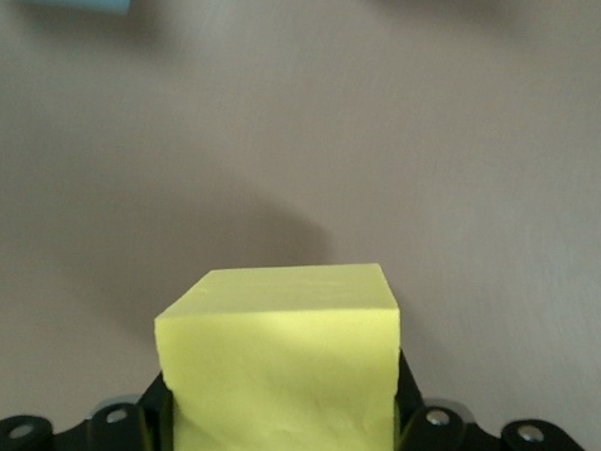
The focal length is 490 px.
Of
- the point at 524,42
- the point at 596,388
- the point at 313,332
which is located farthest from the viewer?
the point at 596,388

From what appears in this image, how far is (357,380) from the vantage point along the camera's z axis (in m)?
0.12

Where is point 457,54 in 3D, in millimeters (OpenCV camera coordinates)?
(67, -72, 201)

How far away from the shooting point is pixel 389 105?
0.20 m

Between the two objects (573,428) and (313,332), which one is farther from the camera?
(573,428)

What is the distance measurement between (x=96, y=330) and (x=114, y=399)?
0.03m

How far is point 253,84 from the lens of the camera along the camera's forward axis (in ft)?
0.68

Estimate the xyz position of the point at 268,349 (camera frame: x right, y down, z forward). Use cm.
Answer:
(-0.8, 3.0, 12.2)

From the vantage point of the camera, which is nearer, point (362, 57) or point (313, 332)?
point (313, 332)

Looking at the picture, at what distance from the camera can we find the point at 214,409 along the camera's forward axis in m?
0.13

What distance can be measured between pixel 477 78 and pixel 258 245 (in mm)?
118

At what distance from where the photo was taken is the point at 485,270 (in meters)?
0.21

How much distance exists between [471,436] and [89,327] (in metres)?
0.17

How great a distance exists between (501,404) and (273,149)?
155mm

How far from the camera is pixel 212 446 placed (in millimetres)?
127

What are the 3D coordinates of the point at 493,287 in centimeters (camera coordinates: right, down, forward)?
(8.6, 2.7, 21.5)

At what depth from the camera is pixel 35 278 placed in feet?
0.72

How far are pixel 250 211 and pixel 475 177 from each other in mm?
98

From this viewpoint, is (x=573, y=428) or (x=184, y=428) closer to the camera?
(x=184, y=428)

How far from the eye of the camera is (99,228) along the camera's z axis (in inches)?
8.52

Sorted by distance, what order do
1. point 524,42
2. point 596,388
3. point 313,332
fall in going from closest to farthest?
point 313,332, point 524,42, point 596,388

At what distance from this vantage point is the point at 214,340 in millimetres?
123

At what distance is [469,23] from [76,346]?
0.22m
